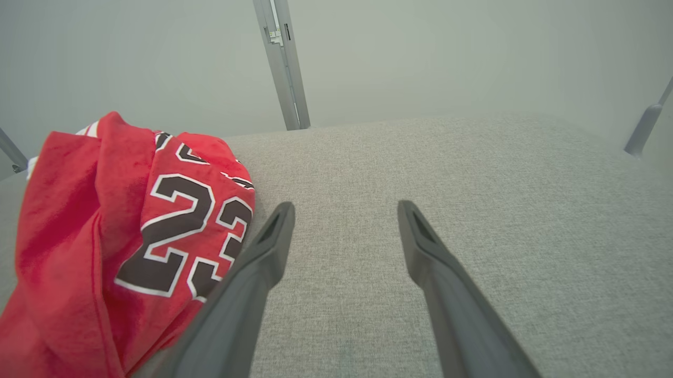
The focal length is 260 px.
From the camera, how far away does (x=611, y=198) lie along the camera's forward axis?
226mm

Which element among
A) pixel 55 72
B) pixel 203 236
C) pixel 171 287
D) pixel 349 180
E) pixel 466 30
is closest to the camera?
pixel 171 287

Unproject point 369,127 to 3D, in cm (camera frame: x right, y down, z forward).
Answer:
(5.4, -9.7, 41.3)

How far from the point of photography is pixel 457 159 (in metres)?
0.299

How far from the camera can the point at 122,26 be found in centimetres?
61.8

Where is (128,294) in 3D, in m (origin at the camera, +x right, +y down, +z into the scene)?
(-0.118, 0.061, 0.144)

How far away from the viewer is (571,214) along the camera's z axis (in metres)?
0.216

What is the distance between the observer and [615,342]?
0.138m

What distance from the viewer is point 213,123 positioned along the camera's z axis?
75.8 centimetres

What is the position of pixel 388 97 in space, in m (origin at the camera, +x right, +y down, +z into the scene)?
(0.143, -0.242, 0.696)

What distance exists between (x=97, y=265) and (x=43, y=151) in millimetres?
91

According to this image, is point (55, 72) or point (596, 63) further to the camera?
point (55, 72)

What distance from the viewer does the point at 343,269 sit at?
195mm

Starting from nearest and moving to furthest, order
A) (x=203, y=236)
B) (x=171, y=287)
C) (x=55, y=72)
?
(x=171, y=287)
(x=203, y=236)
(x=55, y=72)

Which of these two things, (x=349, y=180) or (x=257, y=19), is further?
(x=257, y=19)

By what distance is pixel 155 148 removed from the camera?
0.189 meters

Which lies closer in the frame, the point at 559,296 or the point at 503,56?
the point at 559,296

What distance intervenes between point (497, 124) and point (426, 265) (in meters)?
0.381

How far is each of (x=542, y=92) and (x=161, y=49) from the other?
3.231 feet

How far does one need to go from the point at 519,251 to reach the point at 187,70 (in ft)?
2.627

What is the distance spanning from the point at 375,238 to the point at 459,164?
146mm

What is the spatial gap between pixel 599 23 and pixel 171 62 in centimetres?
103.8

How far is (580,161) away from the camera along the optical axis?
0.909ft
